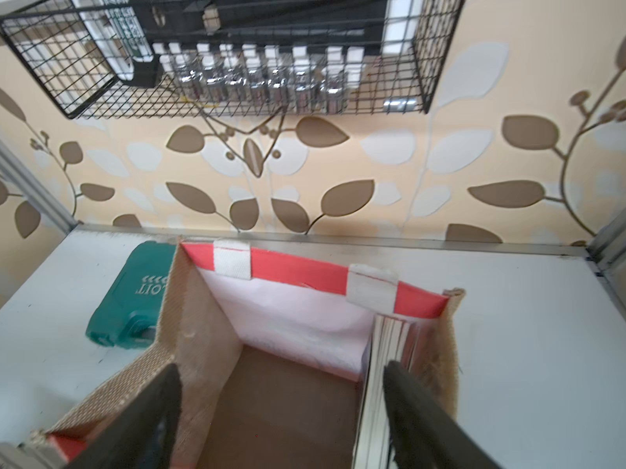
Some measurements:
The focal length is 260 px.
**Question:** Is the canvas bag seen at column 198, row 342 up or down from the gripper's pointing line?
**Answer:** down

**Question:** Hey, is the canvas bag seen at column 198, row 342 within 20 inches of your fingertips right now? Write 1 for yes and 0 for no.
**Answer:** 1

